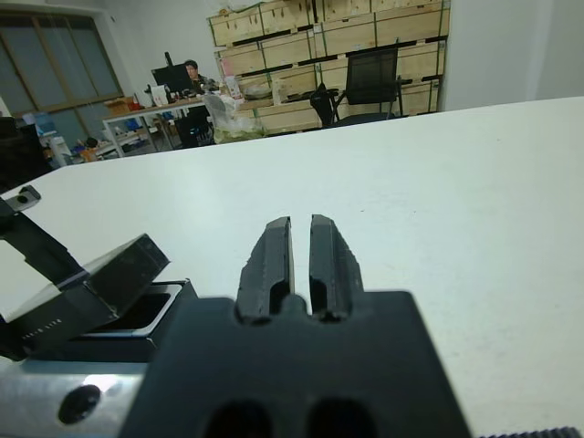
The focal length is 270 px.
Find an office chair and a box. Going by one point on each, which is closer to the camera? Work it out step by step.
Office chair: at (370, 82), depth ≈ 207.0 cm
Box: at (138, 315), depth ≈ 16.9 cm
Depths: 16.9 < 207.0
Closer: box
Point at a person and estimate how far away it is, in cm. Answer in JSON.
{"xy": [192, 68], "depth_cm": 319.9}
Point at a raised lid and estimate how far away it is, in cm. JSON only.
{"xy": [87, 292], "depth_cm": 14.2}
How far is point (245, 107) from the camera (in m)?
2.516
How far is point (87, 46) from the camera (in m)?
3.776
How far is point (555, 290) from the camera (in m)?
0.158
